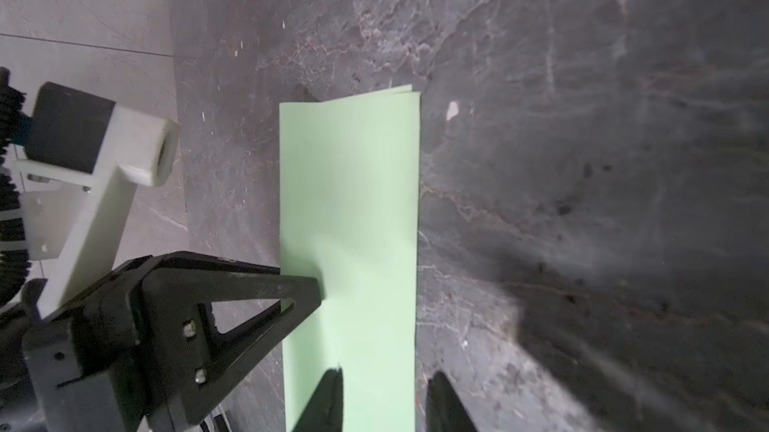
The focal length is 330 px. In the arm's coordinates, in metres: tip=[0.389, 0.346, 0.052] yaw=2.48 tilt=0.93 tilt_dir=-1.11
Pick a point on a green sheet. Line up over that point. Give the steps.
Green sheet: at (347, 140)
Spot straight below the gripper: (459, 339)
Gap right in the picture ≈ -0.064 m
Gap up in the picture ≈ 0.068 m
Picture right, in the arm's axes = (cos(yaw), sin(yaw)) = (cos(2.48), sin(2.48)) = (-0.789, 0.614)
Picture up, in the arm's axes = (-sin(yaw), cos(yaw)) = (-0.614, -0.789)
Move = gap right · picture right + gap up · picture up = -0.064 · (-0.789, 0.614) + 0.068 · (-0.614, -0.789) = (0.009, -0.093) m
New position = tip + move = (0.389, 0.346) + (0.009, -0.093) = (0.398, 0.253) m
Distance to move = √(0.009² + (-0.093)²) = 0.093 m
Already lined up (within 0.02 m)? 0.093 ≥ 0.02, so no
